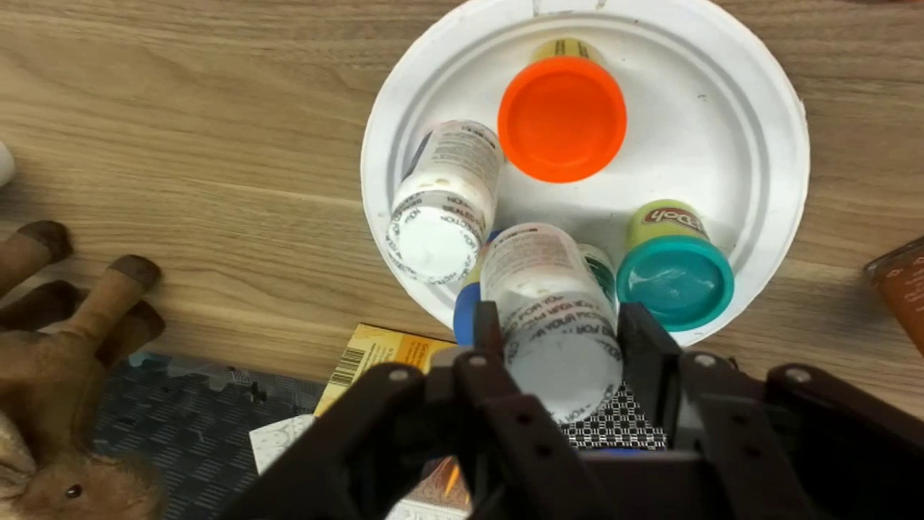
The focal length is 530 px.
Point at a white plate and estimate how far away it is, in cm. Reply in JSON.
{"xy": [711, 152], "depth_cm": 25.7}
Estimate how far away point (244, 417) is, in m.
0.613
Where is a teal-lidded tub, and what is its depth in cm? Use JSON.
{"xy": [676, 281], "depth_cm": 24.1}
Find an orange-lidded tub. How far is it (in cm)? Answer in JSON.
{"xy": [562, 119], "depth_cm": 21.0}
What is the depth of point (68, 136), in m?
0.328
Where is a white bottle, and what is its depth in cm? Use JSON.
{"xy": [452, 188], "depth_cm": 21.8}
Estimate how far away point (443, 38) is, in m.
0.231
